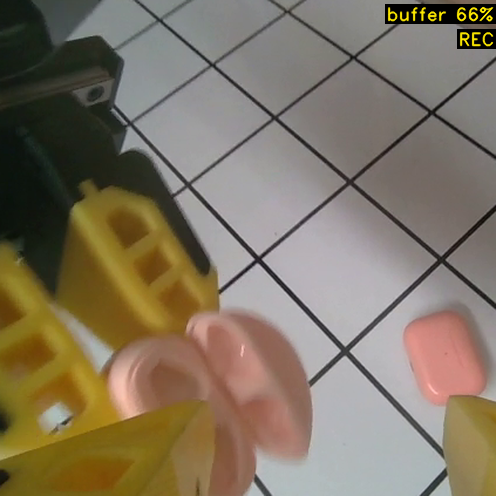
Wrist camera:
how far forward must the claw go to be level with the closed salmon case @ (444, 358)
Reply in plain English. 0.171 m forward.
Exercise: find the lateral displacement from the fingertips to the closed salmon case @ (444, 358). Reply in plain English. From here, 0.080 m right.
